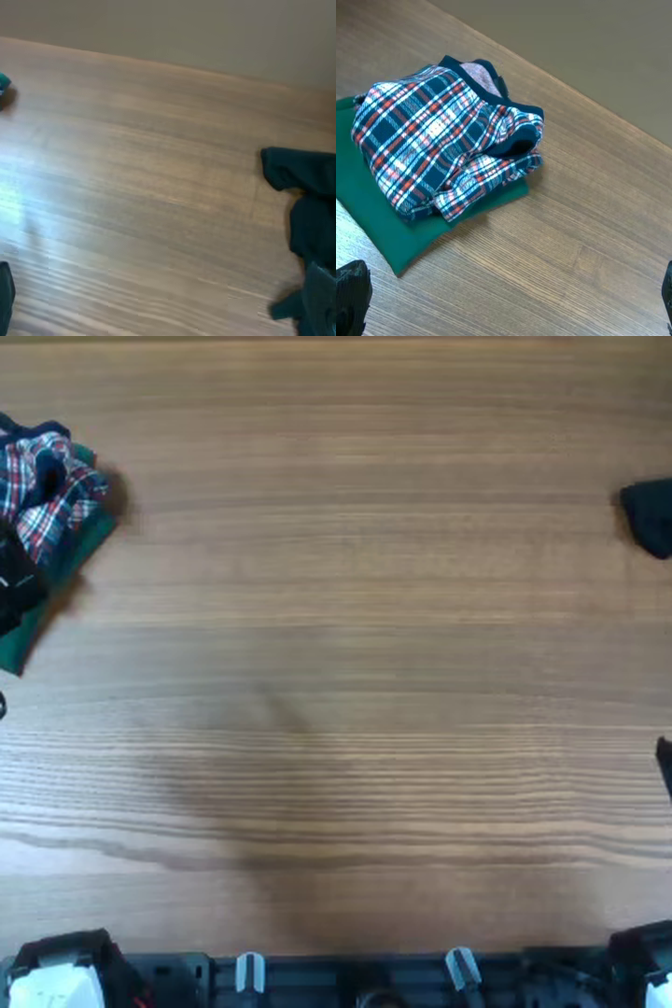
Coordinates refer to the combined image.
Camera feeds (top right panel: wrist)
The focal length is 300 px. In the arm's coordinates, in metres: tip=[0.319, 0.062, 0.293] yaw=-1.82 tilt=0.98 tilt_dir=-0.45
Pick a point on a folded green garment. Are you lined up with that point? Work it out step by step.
Folded green garment: pixel (360, 202)
Spot straight below the gripper: (440, 314)
Error right in the picture ≈ -0.110 m
Error up in the picture ≈ 0.116 m
Picture right, in the arm's axes = (cos(yaw), sin(yaw)) = (cos(-1.82), sin(-1.82)) = (-0.247, -0.969)
Picture up, in the arm's axes = (-sin(yaw), cos(yaw)) = (0.969, -0.247)
Move = error right * picture right + error up * picture up = -0.110 * (-0.247, -0.969) + 0.116 * (0.969, -0.247) = (0.140, 0.078) m
Goal = tip + move = (0.319, 0.062) + (0.140, 0.078) = (0.459, 0.140) m
Distance to move = sqrt(0.140^2 + 0.078^2) = 0.160 m
Lined up (within 0.02 m)? 0.160 >= 0.02, so no
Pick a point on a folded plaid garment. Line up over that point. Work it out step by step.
Folded plaid garment: pixel (444, 140)
Spot straight below the gripper: (440, 314)
Error right in the picture ≈ -0.025 m
Error up in the picture ≈ 0.176 m
Picture right, in the arm's axes = (cos(yaw), sin(yaw)) = (cos(-1.82), sin(-1.82)) = (-0.247, -0.969)
Picture up, in the arm's axes = (-sin(yaw), cos(yaw)) = (0.969, -0.247)
Move = error right * picture right + error up * picture up = -0.025 * (-0.247, -0.969) + 0.176 * (0.969, -0.247) = (0.177, -0.019) m
Goal = tip + move = (0.319, 0.062) + (0.177, -0.019) = (0.496, 0.043) m
Distance to move = sqrt(0.177^2 + (-0.019)^2) = 0.178 m
Lined up before the move (within 0.02 m)? 0.178 >= 0.02, so no
